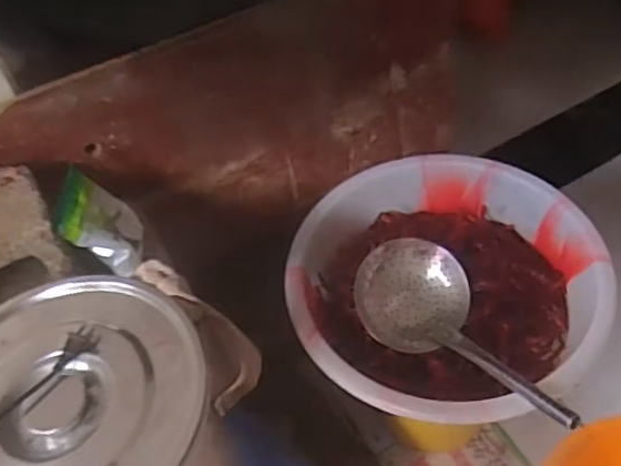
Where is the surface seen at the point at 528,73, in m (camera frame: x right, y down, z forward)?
(0.863, -0.631, 2.578)

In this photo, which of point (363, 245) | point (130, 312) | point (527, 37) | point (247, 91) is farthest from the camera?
point (527, 37)

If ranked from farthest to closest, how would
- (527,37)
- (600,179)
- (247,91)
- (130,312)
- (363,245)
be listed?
(527,37)
(600,179)
(363,245)
(247,91)
(130,312)

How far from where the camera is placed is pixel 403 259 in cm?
110.7

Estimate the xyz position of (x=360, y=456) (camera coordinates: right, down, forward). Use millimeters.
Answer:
(106, 468, 1380)

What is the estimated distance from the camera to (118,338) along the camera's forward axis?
0.747 m

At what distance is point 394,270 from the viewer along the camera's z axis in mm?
1110

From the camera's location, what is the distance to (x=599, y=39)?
97.32 inches

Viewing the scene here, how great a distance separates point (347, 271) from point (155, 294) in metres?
0.520

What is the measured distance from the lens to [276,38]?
1081 millimetres

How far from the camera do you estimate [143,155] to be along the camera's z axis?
3.517 feet

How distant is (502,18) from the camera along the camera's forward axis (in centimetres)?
250.7

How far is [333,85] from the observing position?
1.193 metres

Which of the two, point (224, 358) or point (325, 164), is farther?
point (325, 164)

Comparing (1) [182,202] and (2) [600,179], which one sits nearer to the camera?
(1) [182,202]

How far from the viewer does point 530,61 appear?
100.75 inches

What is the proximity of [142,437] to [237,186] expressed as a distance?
1.970 feet

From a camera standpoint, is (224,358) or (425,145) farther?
(425,145)

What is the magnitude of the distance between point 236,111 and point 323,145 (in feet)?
0.655

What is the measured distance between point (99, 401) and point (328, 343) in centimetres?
42.8

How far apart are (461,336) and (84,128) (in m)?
0.666

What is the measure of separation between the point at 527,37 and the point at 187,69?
1.895 m

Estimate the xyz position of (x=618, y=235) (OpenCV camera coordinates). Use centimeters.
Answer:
(90.8, 0.8, 190.8)
